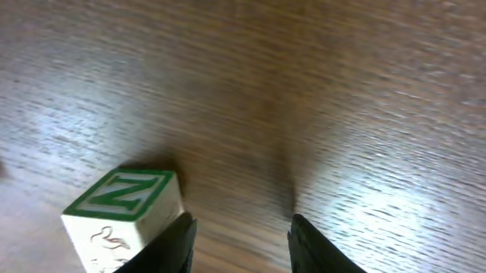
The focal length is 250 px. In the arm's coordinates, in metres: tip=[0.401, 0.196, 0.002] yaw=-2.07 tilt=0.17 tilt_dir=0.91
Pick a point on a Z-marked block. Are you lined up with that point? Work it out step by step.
Z-marked block: at (129, 207)
Spot straight below the gripper: (244, 210)
Gap right in the image ≈ -0.037 m
Gap up in the image ≈ 0.013 m
Image right, in the arm's axes = (cos(yaw), sin(yaw)) = (cos(-2.07), sin(-2.07)) = (-0.479, -0.878)
Image up, in the arm's axes = (-sin(yaw), cos(yaw)) = (0.878, -0.479)
Move = gap right × image right + gap up × image up = -0.037 × (-0.479, -0.878) + 0.013 × (0.878, -0.479) = (0.029, 0.026) m
Target = tip + move = (0.401, 0.196) + (0.029, 0.026) = (0.430, 0.222) m
Length of the move = √(0.029² + 0.026²) = 0.039 m
Lined up (within 0.02 m)? 0.039 ≥ 0.02, so no
